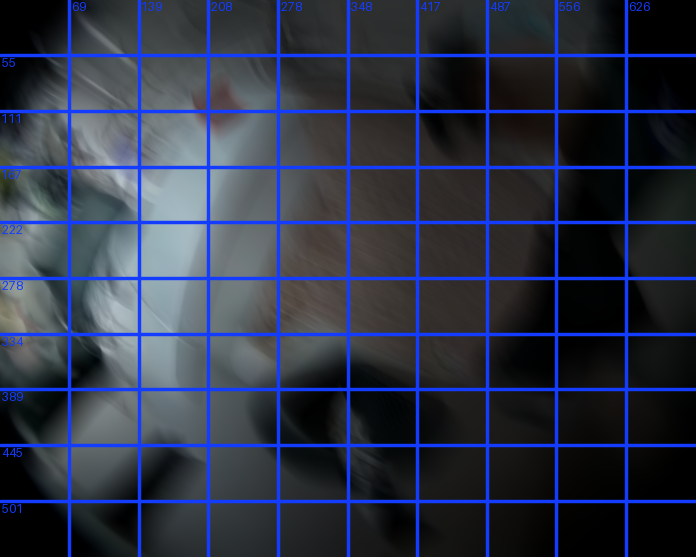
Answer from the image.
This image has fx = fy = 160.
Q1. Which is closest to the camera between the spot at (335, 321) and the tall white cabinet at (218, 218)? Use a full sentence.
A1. Between the spot at (335, 321) and the tall white cabinet at (218, 218), the one that comes first in depth is the tall white cabinet at (218, 218).

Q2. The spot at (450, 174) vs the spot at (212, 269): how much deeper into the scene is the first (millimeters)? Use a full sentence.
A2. Along the optical axis, the spot at (450, 174) lies beyond the spot at (212, 269) by 465mm.

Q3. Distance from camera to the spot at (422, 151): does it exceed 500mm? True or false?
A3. true

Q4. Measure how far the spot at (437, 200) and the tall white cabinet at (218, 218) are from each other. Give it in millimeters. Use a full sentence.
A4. Taking depth into account, the spot at (437, 200) and the tall white cabinet at (218, 218) are 1106mm apart.

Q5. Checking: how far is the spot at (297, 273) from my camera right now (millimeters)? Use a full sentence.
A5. From the look of it, the spot at (297, 273) is 951mm from the camera.

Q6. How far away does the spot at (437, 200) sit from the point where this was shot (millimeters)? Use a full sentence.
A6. The camera is separated from the spot at (437, 200) by 902mm.

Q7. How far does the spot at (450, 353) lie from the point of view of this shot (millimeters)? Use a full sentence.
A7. The depth of the spot at (450, 353) is 801mm.

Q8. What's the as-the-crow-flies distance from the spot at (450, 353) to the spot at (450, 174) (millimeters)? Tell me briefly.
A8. Straight-line distance, the spot at (450, 353) to the spot at (450, 174): 1133mm.

